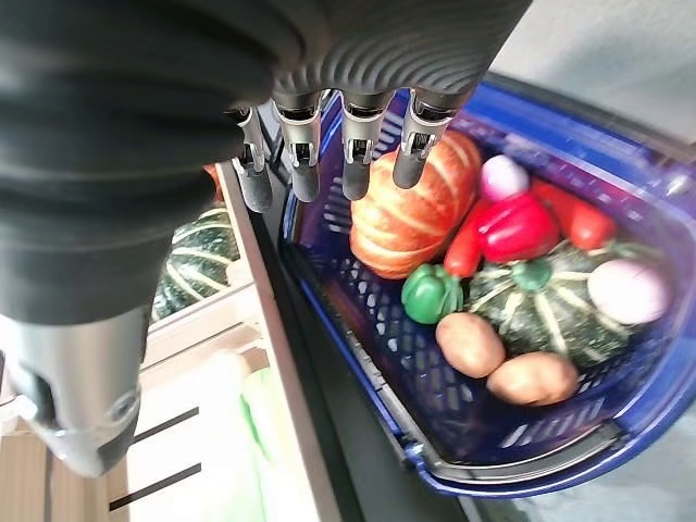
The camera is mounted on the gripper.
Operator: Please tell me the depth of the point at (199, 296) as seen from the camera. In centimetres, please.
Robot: Around 48.9 centimetres.
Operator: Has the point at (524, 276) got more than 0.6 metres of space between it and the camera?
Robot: No.
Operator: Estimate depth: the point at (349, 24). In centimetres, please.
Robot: Around 6.3 centimetres.
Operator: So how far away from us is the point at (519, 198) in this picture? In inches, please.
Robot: Around 16.4 inches.
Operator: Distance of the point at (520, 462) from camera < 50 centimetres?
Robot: Yes.
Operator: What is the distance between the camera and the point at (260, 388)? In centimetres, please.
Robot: Around 46.7 centimetres.
